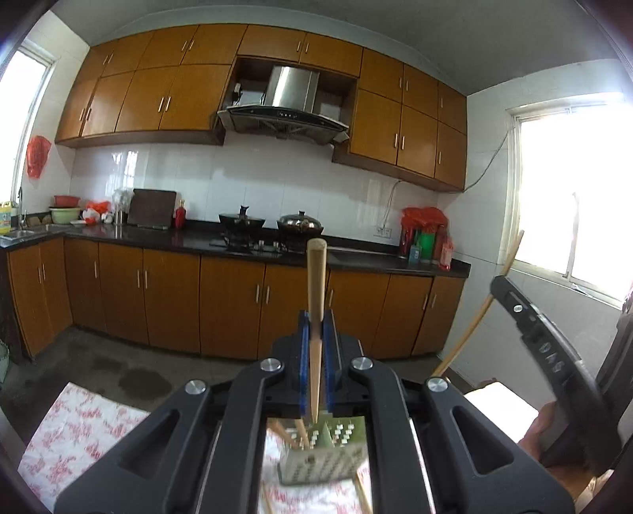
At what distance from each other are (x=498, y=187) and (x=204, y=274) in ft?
7.042

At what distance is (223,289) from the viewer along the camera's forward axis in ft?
4.371

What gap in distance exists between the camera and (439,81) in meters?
1.540

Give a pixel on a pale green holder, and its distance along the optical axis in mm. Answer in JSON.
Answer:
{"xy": [325, 455], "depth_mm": 243}

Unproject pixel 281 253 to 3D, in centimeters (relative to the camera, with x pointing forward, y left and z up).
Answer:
(144.9, 20.1, 2.7)

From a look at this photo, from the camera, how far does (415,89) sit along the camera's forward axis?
1.519m

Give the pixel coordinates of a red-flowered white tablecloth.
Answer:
[79,431]

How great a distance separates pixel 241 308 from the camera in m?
1.381

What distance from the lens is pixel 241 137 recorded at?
1694mm

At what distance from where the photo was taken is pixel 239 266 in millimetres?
1329

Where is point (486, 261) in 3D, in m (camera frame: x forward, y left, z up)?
(1.535, -1.317, -0.030)

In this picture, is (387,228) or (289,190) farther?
(387,228)

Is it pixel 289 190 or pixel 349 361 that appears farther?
pixel 289 190

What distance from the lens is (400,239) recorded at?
7.057ft

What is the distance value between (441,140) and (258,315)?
1.938 m

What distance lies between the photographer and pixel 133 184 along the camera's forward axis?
5.120ft

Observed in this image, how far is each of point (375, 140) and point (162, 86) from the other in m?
1.603

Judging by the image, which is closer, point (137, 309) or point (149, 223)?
point (137, 309)

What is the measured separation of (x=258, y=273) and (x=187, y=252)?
1.416ft

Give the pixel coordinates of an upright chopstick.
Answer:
[317, 301]
